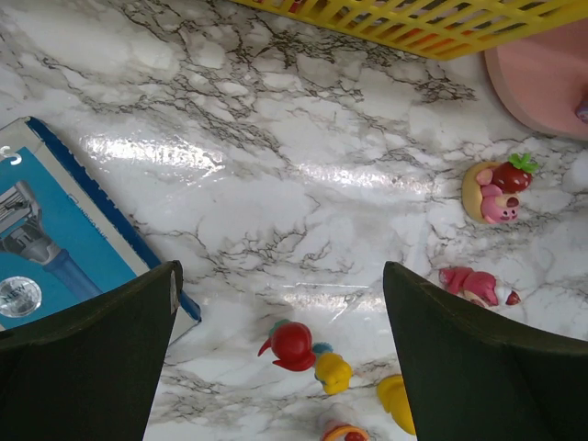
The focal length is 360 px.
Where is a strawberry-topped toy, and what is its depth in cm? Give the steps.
Pixel: (492, 186)
Edges: (498, 163), (503, 222)
Apparent size = √((503 − 498)² + (222 − 163)²) = 59 px
True size ≈ 5.6 cm
Depth = focal length × true size / apparent size = 360 × 5.6 / 59 = 34.2 cm
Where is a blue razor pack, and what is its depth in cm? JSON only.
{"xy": [70, 248], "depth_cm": 25.7}
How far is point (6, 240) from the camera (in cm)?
24.7
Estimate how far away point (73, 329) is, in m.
0.08
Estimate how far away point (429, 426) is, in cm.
10.0
